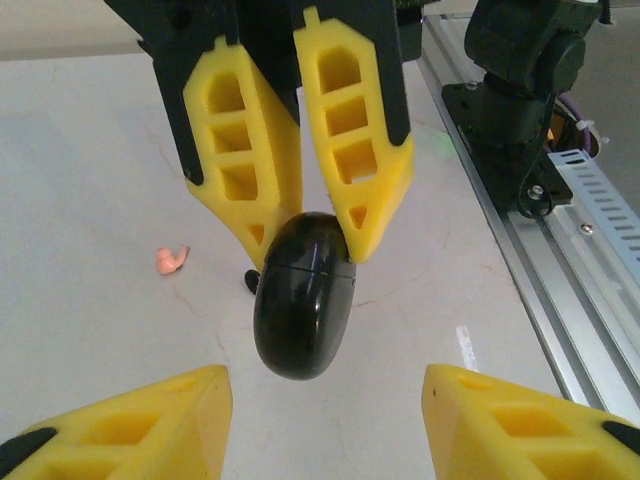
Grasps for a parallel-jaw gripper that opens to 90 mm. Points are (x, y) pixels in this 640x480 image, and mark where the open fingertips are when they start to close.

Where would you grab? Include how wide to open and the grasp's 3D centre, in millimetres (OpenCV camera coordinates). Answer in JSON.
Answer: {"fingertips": [[149, 274], [195, 245]], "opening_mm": 43, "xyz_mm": [-122, 17, 324]}

